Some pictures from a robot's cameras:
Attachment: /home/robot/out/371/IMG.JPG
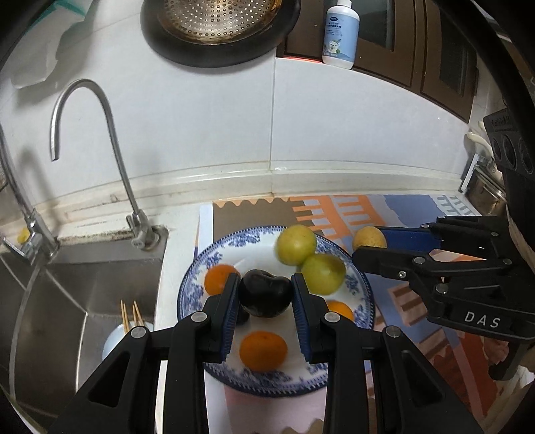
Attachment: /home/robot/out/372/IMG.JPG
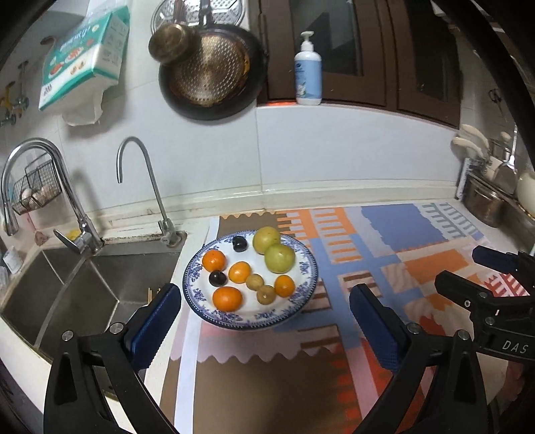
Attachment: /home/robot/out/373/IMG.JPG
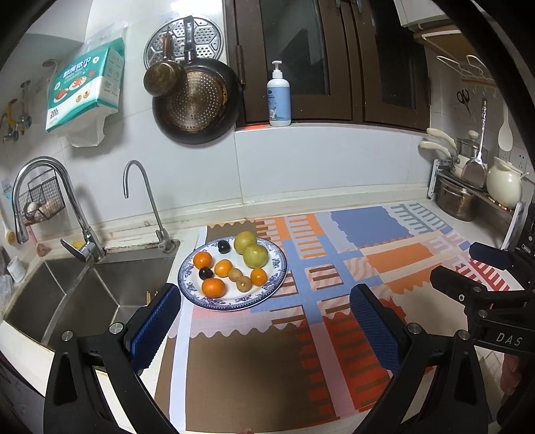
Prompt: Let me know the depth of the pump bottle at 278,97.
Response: about 45 centimetres

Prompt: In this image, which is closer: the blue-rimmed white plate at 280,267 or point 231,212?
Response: the blue-rimmed white plate at 280,267

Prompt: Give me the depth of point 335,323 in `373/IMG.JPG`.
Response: about 28 centimetres

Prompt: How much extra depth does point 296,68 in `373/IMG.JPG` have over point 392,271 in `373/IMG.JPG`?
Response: about 11 centimetres

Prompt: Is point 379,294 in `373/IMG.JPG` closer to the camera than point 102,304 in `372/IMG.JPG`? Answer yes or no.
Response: yes

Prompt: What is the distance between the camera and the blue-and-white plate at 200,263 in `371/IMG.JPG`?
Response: about 24 centimetres

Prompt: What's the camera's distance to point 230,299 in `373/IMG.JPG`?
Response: about 33 centimetres

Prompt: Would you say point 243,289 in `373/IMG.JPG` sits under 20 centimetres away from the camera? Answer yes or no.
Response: no

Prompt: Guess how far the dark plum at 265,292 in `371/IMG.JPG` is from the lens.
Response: about 11 centimetres

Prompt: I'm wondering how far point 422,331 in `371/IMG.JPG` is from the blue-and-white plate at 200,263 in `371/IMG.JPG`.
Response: about 29 centimetres

